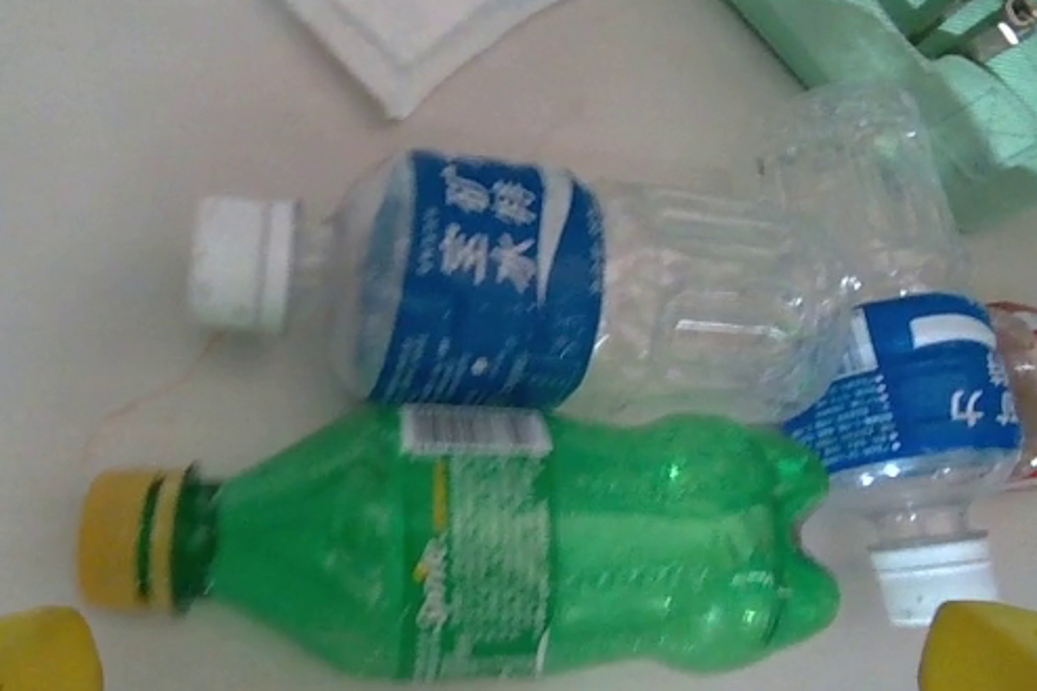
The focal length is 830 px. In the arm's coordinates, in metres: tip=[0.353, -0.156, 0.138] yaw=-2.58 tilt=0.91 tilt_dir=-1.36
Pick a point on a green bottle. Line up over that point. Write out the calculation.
Green bottle: pixel (425, 542)
Going straight down, the gripper lands at: (338, 662)
Offset right in the image ≈ 0.011 m
Offset up in the image ≈ 0.021 m
Image right, in the arm's axes = (cos(yaw), sin(yaw)) = (cos(-2.58), sin(-2.58)) = (-0.846, -0.533)
Image up, in the arm's axes = (-sin(yaw), cos(yaw)) = (0.533, -0.846)
Move = offset right * image right + offset up * image up = 0.011 * (-0.846, -0.533) + 0.021 * (0.533, -0.846) = (0.002, -0.024) m
New position = tip + move = (0.353, -0.156) + (0.002, -0.024) = (0.355, -0.180) m
Length of the move = sqrt(0.002^2 + (-0.024)^2) = 0.024 m
Lined up already (within 0.02 m)? 0.024 >= 0.02, so no
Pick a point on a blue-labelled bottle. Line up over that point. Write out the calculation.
Blue-labelled bottle: pixel (467, 280)
Going straight down, the gripper lands at: (338, 662)
Offset right in the image ≈ 0.016 m
Offset up in the image ≈ 0.075 m
Image right, in the arm's axes = (cos(yaw), sin(yaw)) = (cos(-2.58), sin(-2.58)) = (-0.846, -0.533)
Image up, in the arm's axes = (-sin(yaw), cos(yaw)) = (0.533, -0.846)
Move = offset right * image right + offset up * image up = 0.016 * (-0.846, -0.533) + 0.075 * (0.533, -0.846) = (0.026, -0.072) m
New position = tip + move = (0.353, -0.156) + (0.026, -0.072) = (0.379, -0.228) m
Length of the move = sqrt(0.026^2 + (-0.072)^2) = 0.077 m
Lined up already (within 0.02 m)? 0.077 >= 0.02, so no
